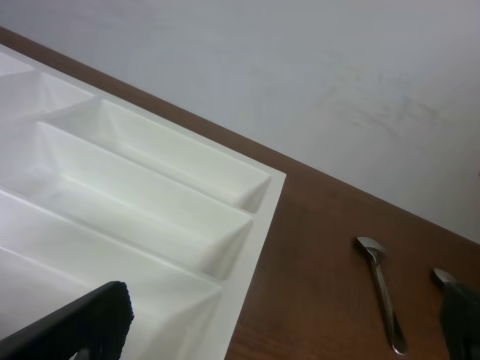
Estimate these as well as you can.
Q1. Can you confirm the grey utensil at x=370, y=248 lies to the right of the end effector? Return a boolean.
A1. True

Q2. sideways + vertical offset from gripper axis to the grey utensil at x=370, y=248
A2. Right 121 millimeters / down 205 millimeters.

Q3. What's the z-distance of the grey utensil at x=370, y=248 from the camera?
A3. 452 millimeters.

